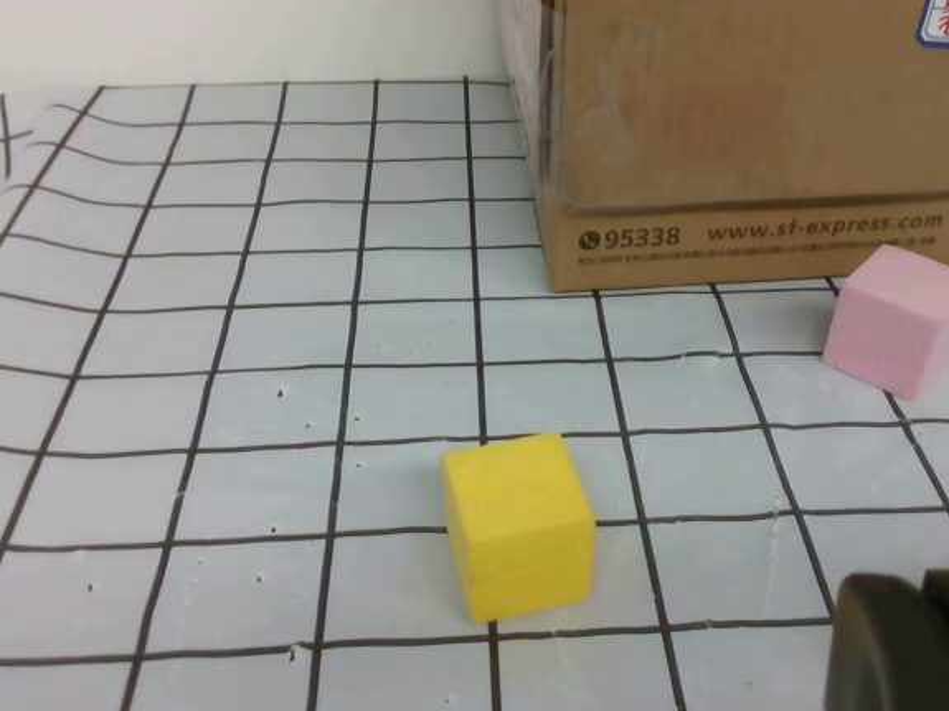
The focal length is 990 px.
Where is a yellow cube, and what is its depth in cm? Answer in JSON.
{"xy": [515, 525], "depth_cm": 25.8}
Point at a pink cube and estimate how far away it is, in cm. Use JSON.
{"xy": [897, 320], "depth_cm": 34.2}
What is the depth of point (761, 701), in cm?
26.3
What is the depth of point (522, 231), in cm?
44.1
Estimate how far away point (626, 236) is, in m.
0.385
